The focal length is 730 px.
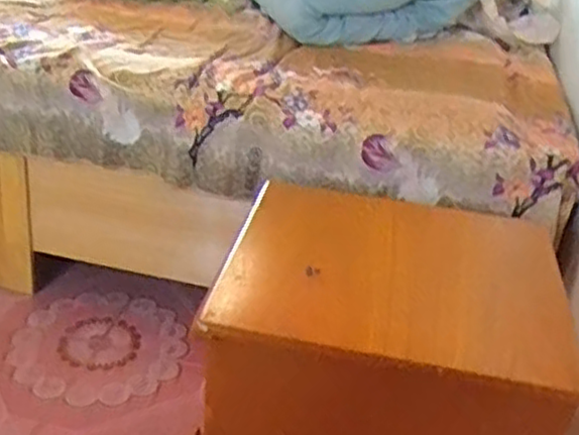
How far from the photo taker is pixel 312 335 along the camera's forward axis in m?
0.821

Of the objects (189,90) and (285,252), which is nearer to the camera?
(285,252)

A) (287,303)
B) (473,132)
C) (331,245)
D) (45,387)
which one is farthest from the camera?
(45,387)

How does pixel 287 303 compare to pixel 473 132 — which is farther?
pixel 473 132

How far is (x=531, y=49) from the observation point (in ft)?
6.016

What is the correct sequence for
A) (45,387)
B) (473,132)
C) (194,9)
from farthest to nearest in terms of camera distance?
1. (194,9)
2. (45,387)
3. (473,132)

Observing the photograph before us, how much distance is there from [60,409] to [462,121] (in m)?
0.917

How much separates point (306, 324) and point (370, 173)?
0.528 meters

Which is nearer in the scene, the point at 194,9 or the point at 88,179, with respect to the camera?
the point at 88,179

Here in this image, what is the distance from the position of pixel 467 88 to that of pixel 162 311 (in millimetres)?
812

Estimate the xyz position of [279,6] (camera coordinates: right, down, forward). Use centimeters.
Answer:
(-2.3, -50.1, 170.8)

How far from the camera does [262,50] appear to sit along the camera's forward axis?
1559mm

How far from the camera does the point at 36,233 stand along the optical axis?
1.566 m

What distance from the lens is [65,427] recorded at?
135.0 cm

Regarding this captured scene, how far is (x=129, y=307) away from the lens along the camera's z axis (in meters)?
1.628

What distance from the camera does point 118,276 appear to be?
159.5 cm

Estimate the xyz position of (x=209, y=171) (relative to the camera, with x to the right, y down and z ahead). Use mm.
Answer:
(-151, -87, 1363)

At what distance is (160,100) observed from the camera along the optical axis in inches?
53.34

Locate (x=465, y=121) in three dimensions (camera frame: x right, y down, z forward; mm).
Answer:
(310, -169, 1289)

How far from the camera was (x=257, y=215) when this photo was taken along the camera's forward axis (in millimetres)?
1022

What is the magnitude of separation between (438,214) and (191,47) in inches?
31.35

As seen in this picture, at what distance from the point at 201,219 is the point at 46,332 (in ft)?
1.412

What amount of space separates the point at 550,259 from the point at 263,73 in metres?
0.694
